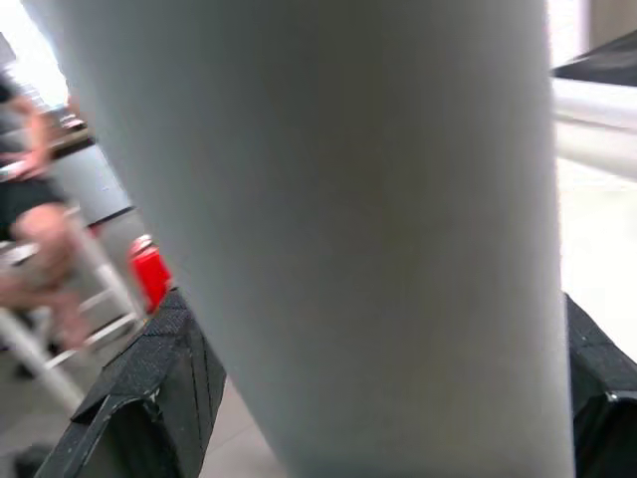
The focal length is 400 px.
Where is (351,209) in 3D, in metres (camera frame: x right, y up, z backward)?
(0.004, 0.003, -0.046)

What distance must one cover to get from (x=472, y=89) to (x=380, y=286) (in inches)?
0.97

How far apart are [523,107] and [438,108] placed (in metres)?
0.011

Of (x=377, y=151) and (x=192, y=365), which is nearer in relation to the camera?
(x=377, y=151)

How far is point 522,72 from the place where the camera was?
0.044 m

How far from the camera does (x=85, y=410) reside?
59mm

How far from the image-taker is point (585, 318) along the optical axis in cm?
7.1

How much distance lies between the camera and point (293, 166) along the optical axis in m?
0.044

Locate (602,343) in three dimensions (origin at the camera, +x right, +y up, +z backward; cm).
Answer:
(4.7, -1.8, -6.7)

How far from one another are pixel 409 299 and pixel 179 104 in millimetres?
35

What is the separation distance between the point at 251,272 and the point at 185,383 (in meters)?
0.028

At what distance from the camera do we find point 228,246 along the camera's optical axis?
0.168ft

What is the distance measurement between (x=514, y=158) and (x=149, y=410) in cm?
6.1

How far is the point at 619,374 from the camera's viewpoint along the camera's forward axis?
2.40 inches

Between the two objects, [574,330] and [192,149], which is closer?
[192,149]

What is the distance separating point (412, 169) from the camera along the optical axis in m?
0.045

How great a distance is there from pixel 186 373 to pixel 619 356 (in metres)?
0.069

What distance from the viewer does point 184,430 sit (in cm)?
6.6

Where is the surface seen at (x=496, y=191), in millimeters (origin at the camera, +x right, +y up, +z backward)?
(21, 5, -47)

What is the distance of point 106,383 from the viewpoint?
62 mm
